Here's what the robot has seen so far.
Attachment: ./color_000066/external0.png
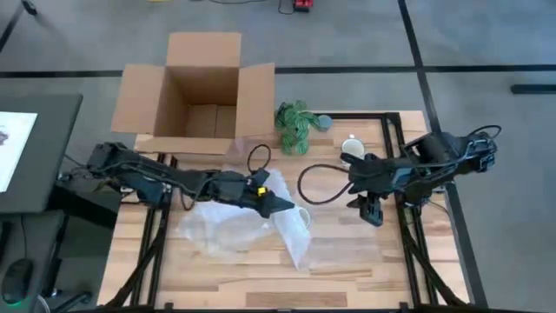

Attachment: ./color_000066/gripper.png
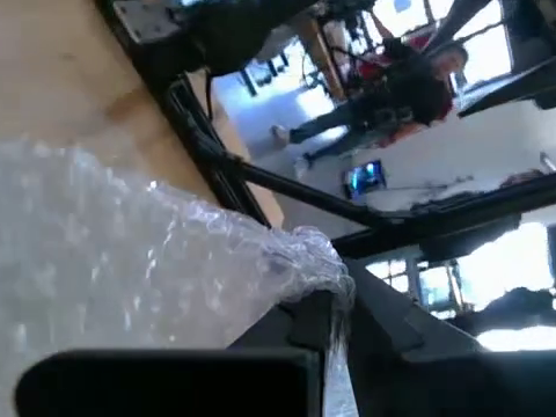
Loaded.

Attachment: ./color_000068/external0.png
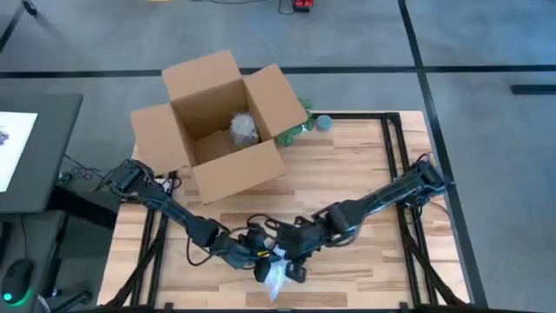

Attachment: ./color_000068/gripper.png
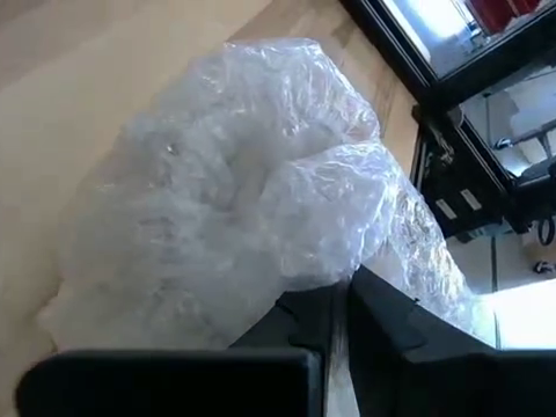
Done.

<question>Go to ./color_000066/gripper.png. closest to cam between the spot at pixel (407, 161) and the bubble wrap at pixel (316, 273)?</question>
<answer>the bubble wrap at pixel (316, 273)</answer>
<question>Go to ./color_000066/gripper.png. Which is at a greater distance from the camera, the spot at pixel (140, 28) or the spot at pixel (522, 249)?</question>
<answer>the spot at pixel (522, 249)</answer>
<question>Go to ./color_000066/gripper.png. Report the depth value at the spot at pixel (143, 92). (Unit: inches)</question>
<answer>19.7 in</answer>
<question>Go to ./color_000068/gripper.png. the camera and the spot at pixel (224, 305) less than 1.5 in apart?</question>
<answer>no</answer>
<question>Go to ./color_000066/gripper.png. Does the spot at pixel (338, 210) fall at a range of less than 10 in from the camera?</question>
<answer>no</answer>
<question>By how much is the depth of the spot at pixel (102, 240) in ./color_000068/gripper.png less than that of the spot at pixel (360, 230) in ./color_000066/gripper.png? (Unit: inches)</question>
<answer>19.6 in</answer>
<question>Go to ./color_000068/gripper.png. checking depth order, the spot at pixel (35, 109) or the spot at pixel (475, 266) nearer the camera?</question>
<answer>the spot at pixel (35, 109)</answer>
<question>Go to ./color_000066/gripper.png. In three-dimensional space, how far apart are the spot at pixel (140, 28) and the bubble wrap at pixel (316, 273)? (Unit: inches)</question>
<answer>19.9 in</answer>
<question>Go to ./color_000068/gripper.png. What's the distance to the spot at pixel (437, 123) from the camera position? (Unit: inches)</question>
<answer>18.3 in</answer>
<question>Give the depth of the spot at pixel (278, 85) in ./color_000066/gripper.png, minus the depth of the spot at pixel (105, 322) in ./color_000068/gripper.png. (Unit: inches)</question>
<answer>117.9 in</answer>
